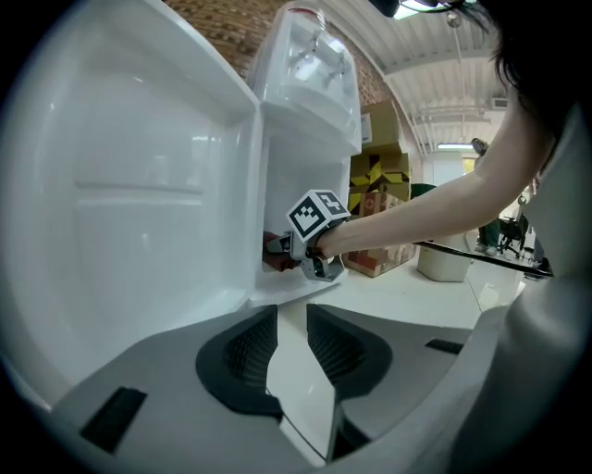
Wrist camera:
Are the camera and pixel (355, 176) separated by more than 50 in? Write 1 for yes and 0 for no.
0
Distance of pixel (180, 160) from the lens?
about 4.8 in
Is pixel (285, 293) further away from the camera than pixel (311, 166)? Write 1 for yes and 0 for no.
0
